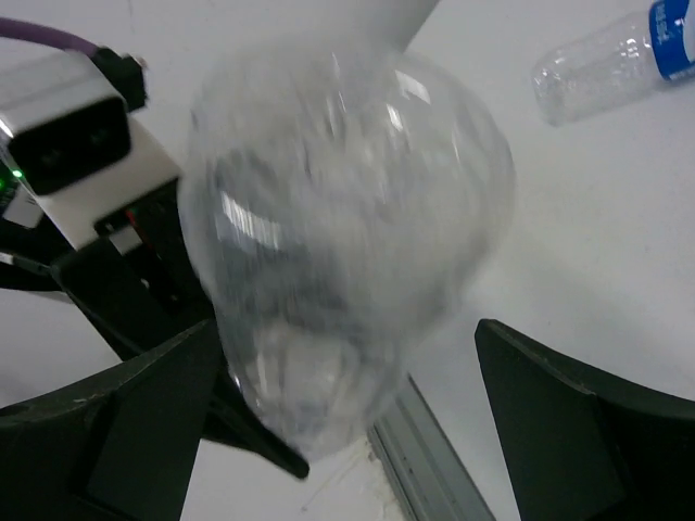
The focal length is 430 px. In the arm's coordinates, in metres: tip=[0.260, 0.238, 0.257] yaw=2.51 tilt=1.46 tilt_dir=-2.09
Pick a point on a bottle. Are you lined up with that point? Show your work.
Bottle: at (609, 70)
Where the gripper would land if lowered straight down: (616, 433)
Error right in the picture ≈ 0.102 m
Error up in the picture ≈ 0.316 m
Picture right, in the arm's axes = (cos(yaw), sin(yaw)) = (cos(2.51), sin(2.51)) = (-0.807, 0.590)
Picture up, in the arm's axes = (-sin(yaw), cos(yaw)) = (-0.590, -0.807)
Move = error right * picture right + error up * picture up = 0.102 * (-0.807, 0.590) + 0.316 * (-0.590, -0.807) = (-0.269, -0.195) m
Goal = tip + move = (0.260, 0.238) + (-0.269, -0.195) = (-0.009, 0.043) m
Length of the move = sqrt((-0.269)^2 + (-0.195)^2) = 0.332 m
Lined up (within 0.02 m)? 0.332 >= 0.02, so no
